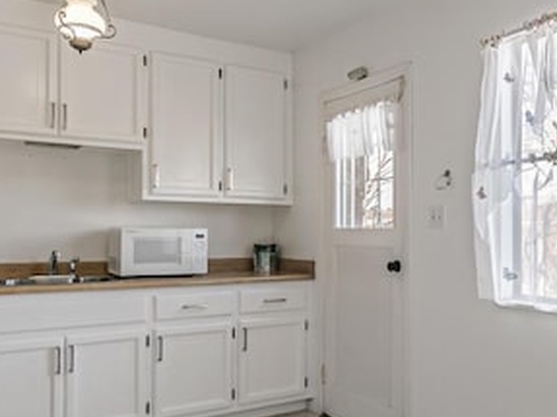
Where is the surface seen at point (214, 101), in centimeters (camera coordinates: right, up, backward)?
(-40, 71, -405)

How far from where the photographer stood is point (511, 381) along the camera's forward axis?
8.00 feet

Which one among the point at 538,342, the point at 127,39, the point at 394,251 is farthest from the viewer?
the point at 127,39

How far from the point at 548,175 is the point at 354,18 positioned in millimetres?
1752

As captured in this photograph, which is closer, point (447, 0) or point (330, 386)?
point (447, 0)

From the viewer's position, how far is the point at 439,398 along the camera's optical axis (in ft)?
9.39

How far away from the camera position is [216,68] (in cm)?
406

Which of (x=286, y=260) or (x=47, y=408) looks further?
(x=286, y=260)

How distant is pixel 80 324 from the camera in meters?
3.39

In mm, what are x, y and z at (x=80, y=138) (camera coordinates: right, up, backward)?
(-1111, 402, -3662)

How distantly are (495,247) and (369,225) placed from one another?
1117 millimetres

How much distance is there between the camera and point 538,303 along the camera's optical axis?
7.44ft

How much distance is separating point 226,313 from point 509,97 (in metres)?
2.18

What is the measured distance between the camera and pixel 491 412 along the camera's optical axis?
253 cm

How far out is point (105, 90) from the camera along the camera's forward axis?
3.73 meters

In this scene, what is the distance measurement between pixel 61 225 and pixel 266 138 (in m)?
1.41

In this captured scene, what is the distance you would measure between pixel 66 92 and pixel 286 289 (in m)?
1.76

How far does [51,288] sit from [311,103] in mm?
1958

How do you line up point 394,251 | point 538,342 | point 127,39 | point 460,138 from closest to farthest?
point 538,342 < point 460,138 < point 394,251 < point 127,39

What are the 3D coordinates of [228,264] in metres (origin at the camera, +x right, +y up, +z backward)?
(-0.34, -0.41, -4.40)

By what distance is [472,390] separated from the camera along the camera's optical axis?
265cm

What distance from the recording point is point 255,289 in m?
3.84

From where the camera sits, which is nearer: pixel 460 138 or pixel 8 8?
pixel 460 138
